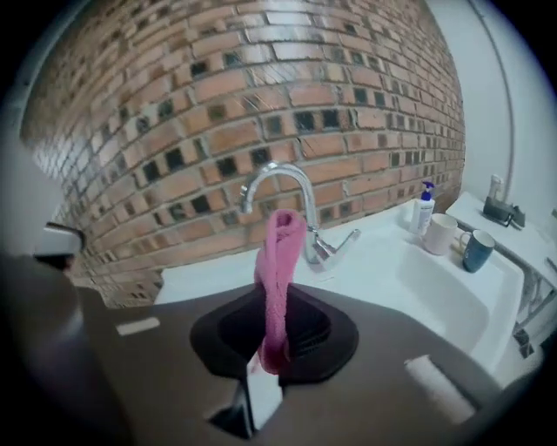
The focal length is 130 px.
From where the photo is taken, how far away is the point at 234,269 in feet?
1.106

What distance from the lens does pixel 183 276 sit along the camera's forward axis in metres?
0.335

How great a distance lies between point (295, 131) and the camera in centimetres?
25.7

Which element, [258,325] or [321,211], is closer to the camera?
[258,325]

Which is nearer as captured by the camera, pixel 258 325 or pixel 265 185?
pixel 258 325

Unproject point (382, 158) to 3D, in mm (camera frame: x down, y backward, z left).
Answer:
(-182, -311, -309)

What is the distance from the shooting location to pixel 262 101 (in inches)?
8.57

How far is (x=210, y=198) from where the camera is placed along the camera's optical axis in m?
0.291

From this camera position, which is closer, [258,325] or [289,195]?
[258,325]

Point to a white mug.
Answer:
[439, 233]

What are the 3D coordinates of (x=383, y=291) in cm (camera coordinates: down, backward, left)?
(16.3, -23.1, -23.9)

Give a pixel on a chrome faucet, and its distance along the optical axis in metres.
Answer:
[310, 199], 0.253 metres

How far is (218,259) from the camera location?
14.41 inches

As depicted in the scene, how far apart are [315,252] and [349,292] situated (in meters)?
0.122

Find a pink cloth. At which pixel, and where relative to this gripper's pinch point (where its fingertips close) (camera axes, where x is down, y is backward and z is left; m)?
[277, 280], offset (-0.009, 0.015, -0.006)

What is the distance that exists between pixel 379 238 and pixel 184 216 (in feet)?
1.800

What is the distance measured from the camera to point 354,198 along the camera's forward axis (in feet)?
1.157

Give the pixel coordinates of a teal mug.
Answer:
(476, 249)

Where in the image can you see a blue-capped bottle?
[424, 205]

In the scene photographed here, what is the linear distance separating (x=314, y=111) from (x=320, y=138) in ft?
0.209

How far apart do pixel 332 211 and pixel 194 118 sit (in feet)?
1.342

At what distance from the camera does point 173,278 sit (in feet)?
1.091
